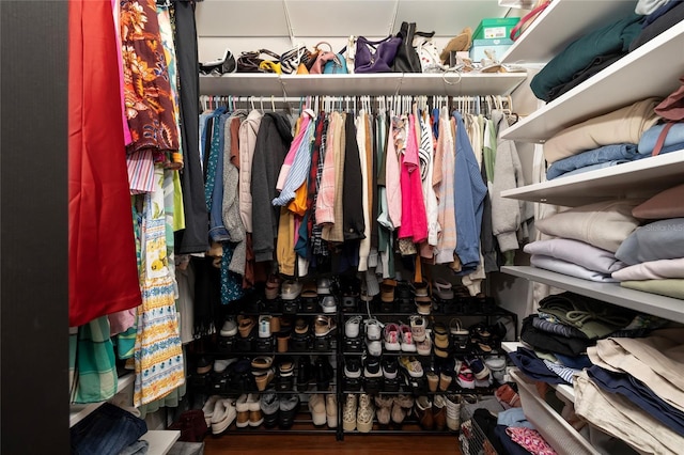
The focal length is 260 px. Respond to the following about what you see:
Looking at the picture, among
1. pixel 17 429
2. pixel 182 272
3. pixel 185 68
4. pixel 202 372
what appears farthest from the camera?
pixel 202 372

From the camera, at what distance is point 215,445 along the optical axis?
1434mm

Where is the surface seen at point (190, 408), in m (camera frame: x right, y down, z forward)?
(-0.90, 1.07, 1.57)

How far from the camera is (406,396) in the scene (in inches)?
61.0

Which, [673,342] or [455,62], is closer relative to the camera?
[673,342]

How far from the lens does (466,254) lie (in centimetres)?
118

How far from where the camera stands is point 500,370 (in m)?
1.49

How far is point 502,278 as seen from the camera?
1.61m

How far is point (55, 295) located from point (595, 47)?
113cm

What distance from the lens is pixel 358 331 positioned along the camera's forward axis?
4.97 ft

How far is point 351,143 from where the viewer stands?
123 centimetres

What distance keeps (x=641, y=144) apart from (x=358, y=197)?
2.73 feet

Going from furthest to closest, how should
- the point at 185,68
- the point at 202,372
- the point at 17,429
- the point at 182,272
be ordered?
the point at 202,372 → the point at 182,272 → the point at 185,68 → the point at 17,429

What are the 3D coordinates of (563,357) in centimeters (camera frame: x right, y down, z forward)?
(57, 33, 68)

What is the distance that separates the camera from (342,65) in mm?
1455

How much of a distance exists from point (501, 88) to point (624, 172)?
4.02 ft

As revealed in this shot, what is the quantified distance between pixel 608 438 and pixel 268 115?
1550mm

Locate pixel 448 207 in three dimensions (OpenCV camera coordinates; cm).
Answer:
(48, -9, 119)

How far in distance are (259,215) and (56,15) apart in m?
0.86

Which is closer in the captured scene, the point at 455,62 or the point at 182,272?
the point at 182,272

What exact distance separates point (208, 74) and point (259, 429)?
1.97 m

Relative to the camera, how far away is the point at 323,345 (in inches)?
58.2

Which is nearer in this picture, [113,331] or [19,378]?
[19,378]
